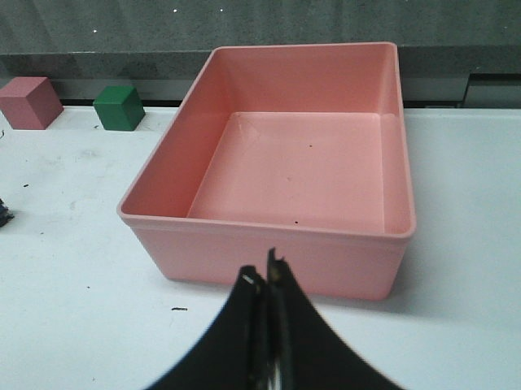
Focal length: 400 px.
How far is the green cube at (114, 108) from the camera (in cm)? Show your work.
Physical size ~ 6.9 cm
Endpoints: (94, 108), (142, 108)
Apparent size = 142 - 94 = 48 px
Depth = focal length * physical size / apparent size = 400 * 6.9 / 48 = 57.5 cm
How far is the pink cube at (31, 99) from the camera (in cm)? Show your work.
Physical size ~ 8.0 cm
Endpoints: (31, 77), (31, 128)
Apparent size = 128 - 77 = 51 px
Depth = focal length * physical size / apparent size = 400 * 8.0 / 51 = 62.7 cm
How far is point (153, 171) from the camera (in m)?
0.389
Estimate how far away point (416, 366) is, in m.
0.319
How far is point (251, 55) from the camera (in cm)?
54.5
